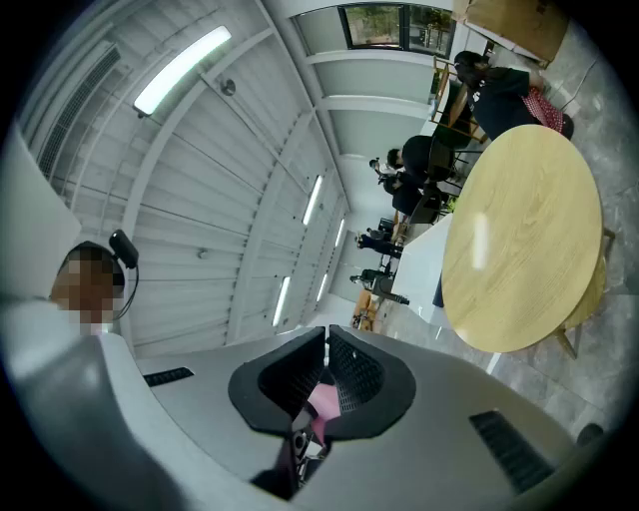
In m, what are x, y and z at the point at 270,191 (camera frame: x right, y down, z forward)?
(-0.829, -0.953, 2.139)

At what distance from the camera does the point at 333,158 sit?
360.2 cm

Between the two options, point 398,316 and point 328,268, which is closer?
point 398,316

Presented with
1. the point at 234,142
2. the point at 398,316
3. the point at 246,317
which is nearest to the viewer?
the point at 234,142

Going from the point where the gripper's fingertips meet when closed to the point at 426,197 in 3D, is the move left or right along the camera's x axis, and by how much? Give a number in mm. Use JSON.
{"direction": "right", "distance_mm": 1146}

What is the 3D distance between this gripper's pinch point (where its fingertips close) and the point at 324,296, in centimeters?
443.9

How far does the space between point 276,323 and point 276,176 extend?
2.889m

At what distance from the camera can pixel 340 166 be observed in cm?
386.7

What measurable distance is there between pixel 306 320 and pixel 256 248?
3.114 m

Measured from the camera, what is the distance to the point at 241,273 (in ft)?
6.927

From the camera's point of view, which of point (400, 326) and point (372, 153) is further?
point (372, 153)

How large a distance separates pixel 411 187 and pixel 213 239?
2492 mm

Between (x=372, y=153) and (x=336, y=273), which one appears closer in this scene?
(x=372, y=153)

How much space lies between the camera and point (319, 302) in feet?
14.354

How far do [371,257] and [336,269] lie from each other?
108.0 cm

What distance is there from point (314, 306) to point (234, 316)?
8.226 ft

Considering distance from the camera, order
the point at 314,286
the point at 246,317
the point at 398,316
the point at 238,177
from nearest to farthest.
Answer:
the point at 238,177, the point at 246,317, the point at 398,316, the point at 314,286

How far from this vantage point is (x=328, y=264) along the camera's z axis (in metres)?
4.491

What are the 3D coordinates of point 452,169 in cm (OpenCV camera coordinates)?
(140.1, -91.9, 121.8)

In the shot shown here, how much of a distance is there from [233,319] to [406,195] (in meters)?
3.070

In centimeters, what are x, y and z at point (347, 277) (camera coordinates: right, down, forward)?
(69.1, 72.0, 432.5)

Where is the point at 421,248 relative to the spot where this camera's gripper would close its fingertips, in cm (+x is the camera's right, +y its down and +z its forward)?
(93.4, -10.3, 118.2)

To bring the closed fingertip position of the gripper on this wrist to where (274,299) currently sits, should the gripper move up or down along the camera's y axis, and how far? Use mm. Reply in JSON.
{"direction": "down", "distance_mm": 1023}

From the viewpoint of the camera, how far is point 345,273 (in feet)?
14.212

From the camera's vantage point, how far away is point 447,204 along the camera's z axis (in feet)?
5.239

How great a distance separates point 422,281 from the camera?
40.28 inches

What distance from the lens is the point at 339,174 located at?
4.245 meters
